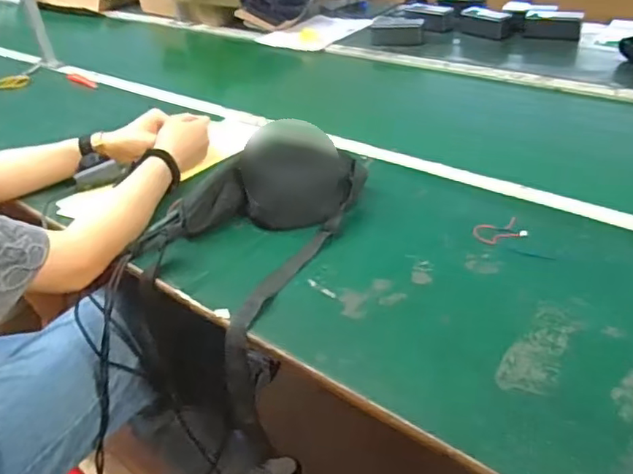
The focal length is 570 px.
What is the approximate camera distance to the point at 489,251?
682 mm

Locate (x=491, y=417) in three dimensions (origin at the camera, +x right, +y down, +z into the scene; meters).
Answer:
(0.157, 0.162, 0.500)

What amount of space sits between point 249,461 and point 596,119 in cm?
113.5

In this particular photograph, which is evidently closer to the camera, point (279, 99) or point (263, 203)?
point (263, 203)

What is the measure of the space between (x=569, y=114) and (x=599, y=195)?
23.1 cm

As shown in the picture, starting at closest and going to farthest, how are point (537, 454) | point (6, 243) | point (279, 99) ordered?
point (537, 454)
point (6, 243)
point (279, 99)

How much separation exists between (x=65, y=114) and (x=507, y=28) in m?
1.108

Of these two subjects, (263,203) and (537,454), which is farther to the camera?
(263,203)

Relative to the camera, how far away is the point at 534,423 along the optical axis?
19.11 inches

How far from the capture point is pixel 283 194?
78.4 centimetres

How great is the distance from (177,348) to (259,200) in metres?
0.437

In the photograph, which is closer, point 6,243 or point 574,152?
point 6,243

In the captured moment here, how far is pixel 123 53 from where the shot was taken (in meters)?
2.158

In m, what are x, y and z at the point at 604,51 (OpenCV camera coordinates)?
(0.661, -0.427, 1.265)

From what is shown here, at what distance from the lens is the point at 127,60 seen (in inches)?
84.60

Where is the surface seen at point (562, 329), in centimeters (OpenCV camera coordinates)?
(25.1, 9.5, 56.5)

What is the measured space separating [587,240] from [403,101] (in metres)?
0.894

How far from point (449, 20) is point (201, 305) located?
3.928 ft

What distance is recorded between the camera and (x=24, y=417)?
76.2 cm

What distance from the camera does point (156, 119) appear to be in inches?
37.40

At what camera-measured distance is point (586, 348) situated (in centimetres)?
54.4

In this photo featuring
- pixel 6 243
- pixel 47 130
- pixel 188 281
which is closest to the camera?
pixel 6 243

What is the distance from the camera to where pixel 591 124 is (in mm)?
1358
